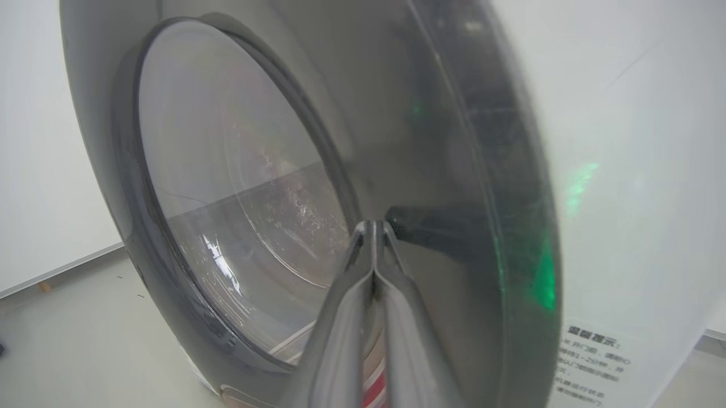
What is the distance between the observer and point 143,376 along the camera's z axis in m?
0.54

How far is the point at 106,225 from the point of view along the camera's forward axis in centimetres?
77.8
